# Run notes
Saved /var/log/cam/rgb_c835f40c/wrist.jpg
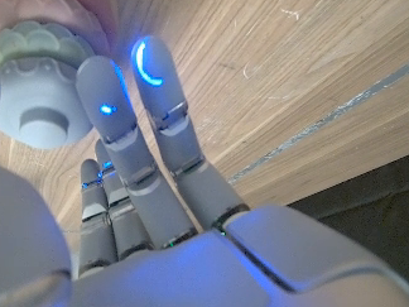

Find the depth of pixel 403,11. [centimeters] 28.7 cm from the camera.
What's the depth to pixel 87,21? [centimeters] It's about 14.3 cm away.
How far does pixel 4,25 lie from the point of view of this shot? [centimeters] Depth: 12.7 cm.
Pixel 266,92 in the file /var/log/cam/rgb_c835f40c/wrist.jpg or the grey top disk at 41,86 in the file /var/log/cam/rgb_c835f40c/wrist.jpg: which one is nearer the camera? The grey top disk at 41,86 in the file /var/log/cam/rgb_c835f40c/wrist.jpg.
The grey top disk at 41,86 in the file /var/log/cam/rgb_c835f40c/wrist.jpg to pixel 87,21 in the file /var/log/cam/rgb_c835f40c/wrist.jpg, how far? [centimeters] I get 4.4 cm.
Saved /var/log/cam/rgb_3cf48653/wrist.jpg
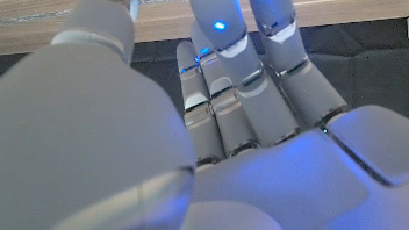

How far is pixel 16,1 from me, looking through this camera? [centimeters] About 43.1 cm from the camera.
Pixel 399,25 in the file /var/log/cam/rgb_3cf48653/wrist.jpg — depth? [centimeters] 51.2 cm from the camera.
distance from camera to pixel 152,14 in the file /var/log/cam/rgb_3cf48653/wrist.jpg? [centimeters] Somewhere near 49.0 cm.
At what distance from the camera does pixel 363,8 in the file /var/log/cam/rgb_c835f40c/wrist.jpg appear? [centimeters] About 27.0 cm.
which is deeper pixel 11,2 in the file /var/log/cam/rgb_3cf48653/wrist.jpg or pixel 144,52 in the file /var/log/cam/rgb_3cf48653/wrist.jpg Probably pixel 144,52 in the file /var/log/cam/rgb_3cf48653/wrist.jpg.
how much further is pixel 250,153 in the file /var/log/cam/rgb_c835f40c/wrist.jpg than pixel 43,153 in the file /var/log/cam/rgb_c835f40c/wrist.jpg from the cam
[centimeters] Close to 13.1 cm.
